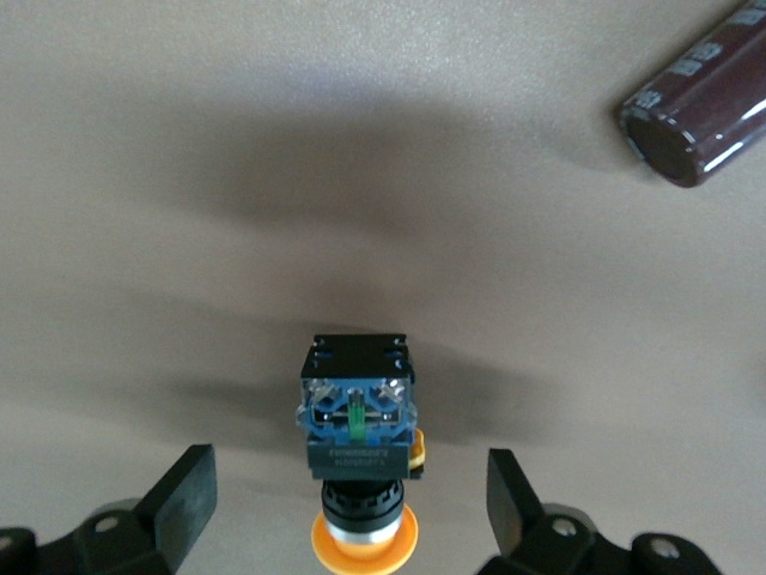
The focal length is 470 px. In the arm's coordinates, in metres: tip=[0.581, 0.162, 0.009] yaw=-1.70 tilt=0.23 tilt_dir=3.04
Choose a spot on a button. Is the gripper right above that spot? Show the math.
Button: pixel (358, 419)
Going straight down, the gripper lands at: (355, 458)
Offset right in the picture ≈ 0.002 m
Offset up in the picture ≈ 0.026 m
Picture right, in the arm's axes = (cos(yaw), sin(yaw)) = (cos(-1.70), sin(-1.70)) = (-0.129, -0.992)
Picture up, in the arm's axes = (-sin(yaw), cos(yaw)) = (0.992, -0.129)
Move = offset right · picture right + offset up · picture up = 0.002 · (-0.129, -0.992) + 0.026 · (0.992, -0.129) = (0.026, -0.005) m
Goal = tip + move = (0.581, 0.162) + (0.026, -0.005) = (0.607, 0.157) m
Length of the move = √(0.026² + (-0.005)²) = 0.026 m
Lined up (within 0.02 m)? 0.026 ≥ 0.02, so no
